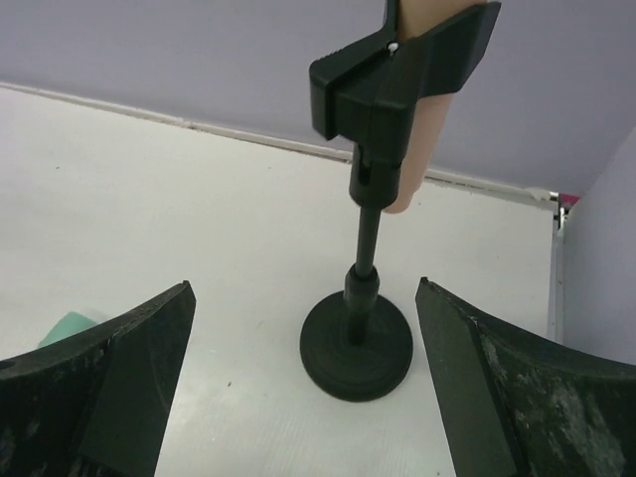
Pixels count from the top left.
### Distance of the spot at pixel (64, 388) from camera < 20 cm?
Yes.

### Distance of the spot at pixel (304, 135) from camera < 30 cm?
No.

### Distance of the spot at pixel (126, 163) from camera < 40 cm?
No.

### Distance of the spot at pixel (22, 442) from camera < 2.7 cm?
No.

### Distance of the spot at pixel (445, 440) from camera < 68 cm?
Yes.

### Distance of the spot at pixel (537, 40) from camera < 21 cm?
No.

